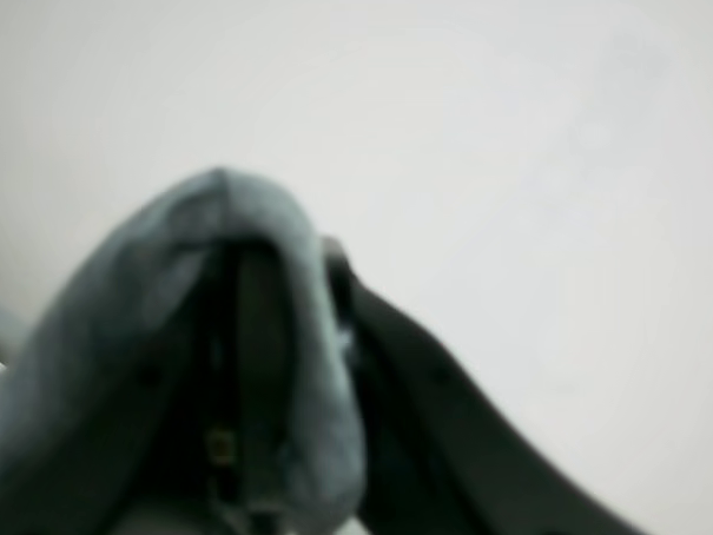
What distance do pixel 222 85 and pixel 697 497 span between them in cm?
55.2

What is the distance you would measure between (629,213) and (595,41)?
130 mm

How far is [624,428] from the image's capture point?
0.585m

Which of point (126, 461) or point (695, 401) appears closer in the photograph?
point (126, 461)

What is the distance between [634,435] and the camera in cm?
58.5

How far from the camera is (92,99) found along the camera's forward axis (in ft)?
1.868

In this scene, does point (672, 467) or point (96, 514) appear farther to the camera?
point (672, 467)

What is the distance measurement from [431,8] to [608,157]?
6.82 inches

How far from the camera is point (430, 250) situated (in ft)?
1.840

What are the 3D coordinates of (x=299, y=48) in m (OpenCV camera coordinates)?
(-0.047, -0.173, 0.527)

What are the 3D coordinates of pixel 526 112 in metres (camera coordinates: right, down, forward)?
(0.126, -0.116, 0.515)

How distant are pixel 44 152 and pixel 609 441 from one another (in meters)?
0.583

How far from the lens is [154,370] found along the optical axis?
0.084m

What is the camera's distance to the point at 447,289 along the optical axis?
57.0 centimetres

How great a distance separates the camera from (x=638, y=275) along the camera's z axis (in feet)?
1.767

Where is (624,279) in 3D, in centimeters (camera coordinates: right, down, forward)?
(21.2, 1.1, 54.1)

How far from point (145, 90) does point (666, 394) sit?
51.6 cm

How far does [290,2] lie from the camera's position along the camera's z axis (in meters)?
0.518

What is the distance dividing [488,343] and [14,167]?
0.476m

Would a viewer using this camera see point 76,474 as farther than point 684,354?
No

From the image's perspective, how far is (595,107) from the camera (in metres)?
0.506
